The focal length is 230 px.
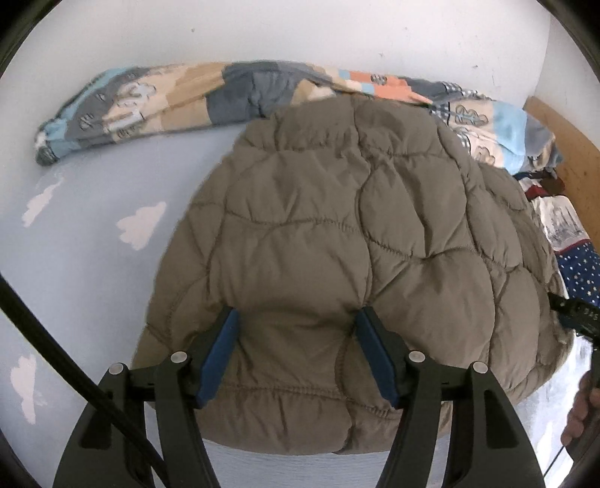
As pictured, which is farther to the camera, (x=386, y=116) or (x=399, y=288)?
(x=386, y=116)

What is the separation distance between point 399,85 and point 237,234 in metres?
0.618

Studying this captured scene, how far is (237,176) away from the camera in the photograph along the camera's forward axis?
0.571 feet

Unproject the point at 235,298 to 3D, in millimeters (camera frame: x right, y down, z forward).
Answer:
(-34, 25, 119)

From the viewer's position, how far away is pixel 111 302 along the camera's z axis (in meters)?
0.184

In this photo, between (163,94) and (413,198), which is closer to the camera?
(413,198)

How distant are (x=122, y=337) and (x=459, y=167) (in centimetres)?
36.6

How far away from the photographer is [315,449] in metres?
0.090

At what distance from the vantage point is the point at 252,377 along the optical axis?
0.106m

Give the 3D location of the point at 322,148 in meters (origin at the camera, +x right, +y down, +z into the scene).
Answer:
(0.021, -0.088, 0.184)

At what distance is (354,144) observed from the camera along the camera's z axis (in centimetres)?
18.1

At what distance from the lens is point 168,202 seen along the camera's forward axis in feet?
0.928

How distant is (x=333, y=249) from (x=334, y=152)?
0.300ft

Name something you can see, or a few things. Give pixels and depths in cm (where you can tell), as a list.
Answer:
- brown quilted puffer jacket [338,225]: 14.1 cm
- rolled patchwork quilt [188,98]: 36.8 cm
- light blue bed sheet [75,244]
- wooden board [574,150]

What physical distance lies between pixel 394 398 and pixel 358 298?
0.068 meters

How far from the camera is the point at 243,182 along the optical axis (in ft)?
0.541

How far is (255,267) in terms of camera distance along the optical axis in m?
0.126
